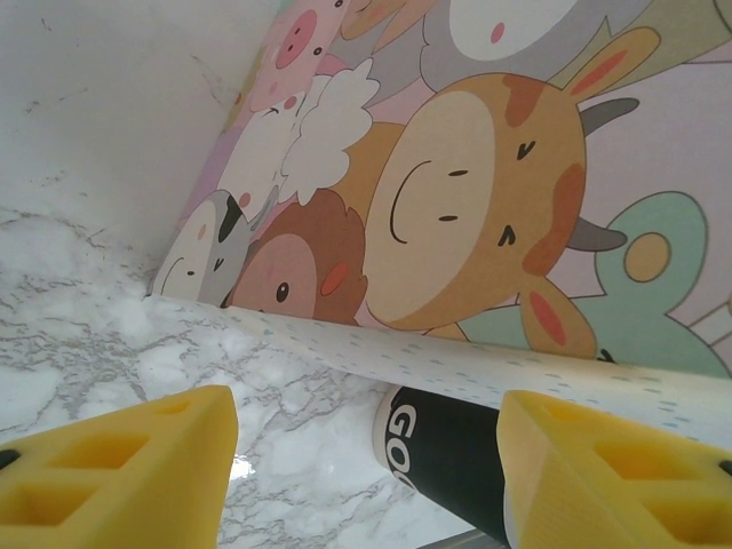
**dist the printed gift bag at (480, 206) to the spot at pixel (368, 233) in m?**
0.028 m.

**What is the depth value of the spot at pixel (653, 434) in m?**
0.071 m.

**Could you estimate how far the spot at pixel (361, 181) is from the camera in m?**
0.111 m.

